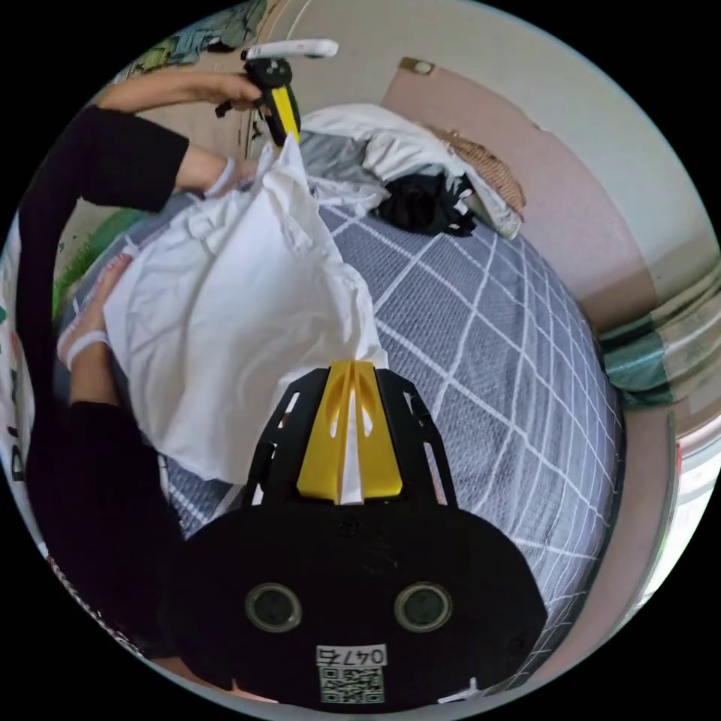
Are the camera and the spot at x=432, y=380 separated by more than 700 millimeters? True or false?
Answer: False
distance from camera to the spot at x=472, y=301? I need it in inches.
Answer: Maybe 16.2 inches.
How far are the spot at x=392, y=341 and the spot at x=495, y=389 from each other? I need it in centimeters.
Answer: Estimated: 22.4 centimeters.
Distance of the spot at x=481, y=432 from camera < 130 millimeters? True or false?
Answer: False
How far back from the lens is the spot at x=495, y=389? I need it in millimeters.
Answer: Approximately 349 millimeters.
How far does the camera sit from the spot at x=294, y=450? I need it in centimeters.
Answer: 6.9 centimeters, roughly.
